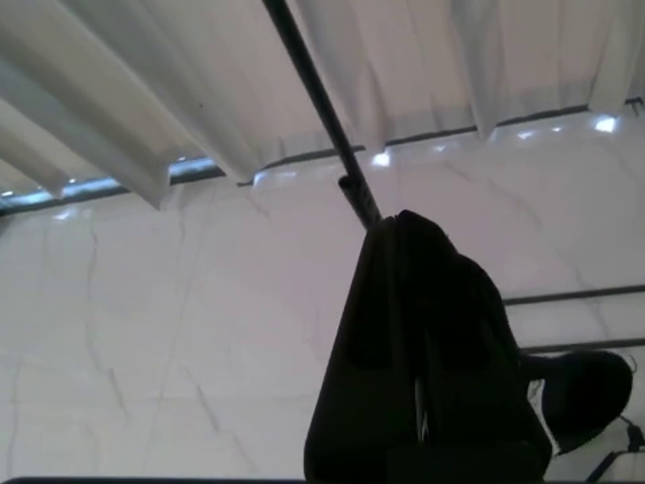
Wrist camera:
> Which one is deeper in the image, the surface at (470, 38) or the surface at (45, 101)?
surface at (45, 101)
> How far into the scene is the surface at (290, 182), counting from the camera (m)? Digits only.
1.74
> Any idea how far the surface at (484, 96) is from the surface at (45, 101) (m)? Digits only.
1.41
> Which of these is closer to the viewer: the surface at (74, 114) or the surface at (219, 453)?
surface at (219, 453)
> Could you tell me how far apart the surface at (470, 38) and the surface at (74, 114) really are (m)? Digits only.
1.31
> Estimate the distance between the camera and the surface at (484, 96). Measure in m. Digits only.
1.37
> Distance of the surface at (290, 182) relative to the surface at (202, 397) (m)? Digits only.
0.84
